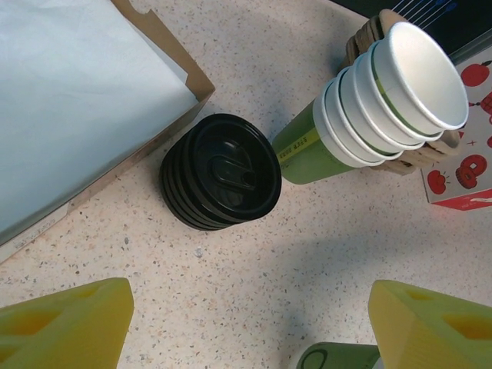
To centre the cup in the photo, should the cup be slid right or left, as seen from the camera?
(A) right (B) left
(B)
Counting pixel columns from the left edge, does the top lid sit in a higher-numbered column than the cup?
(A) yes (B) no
(B)
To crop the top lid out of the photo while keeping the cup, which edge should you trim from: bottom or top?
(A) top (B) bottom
(B)
